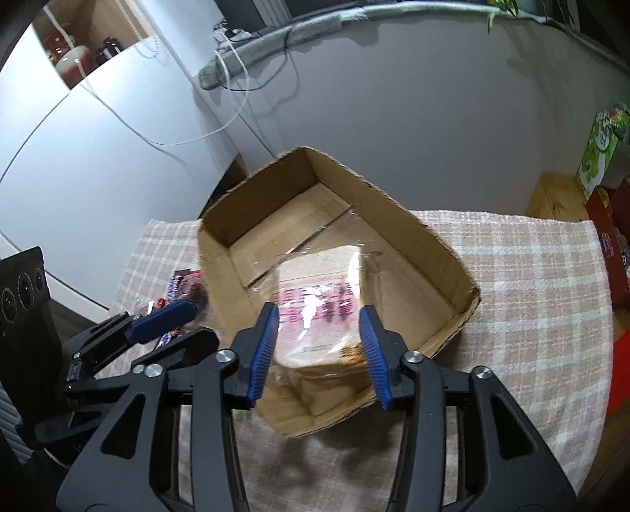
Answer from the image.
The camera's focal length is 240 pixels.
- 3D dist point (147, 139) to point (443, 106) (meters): 0.713
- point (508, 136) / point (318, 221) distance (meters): 0.560
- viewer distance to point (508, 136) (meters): 0.417
